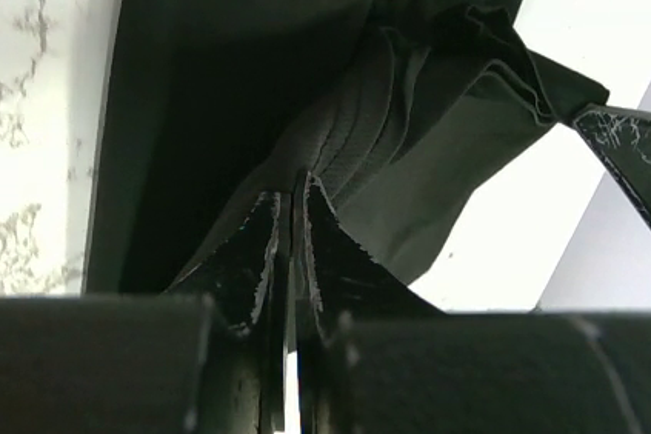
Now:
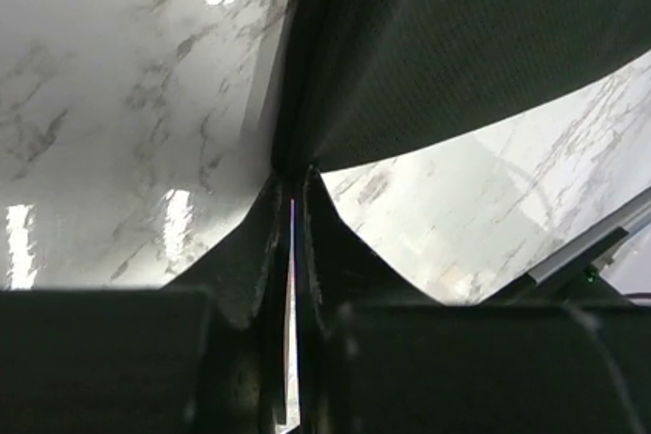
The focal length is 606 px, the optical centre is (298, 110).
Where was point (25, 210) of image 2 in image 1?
out of view
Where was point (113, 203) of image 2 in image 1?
out of view
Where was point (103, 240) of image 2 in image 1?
out of view
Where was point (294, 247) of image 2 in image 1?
on the gripper
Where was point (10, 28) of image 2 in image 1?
out of view
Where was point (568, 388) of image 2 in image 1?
on the gripper
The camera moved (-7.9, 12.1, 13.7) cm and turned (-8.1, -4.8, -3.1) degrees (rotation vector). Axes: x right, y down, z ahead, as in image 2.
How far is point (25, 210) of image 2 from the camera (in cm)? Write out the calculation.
Same point in image 1: out of view, so can't triangulate
Depth ≈ 10.5 cm
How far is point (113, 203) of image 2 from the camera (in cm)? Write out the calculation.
Same point in image 1: out of view, so can't triangulate
Depth ≈ 11.8 cm
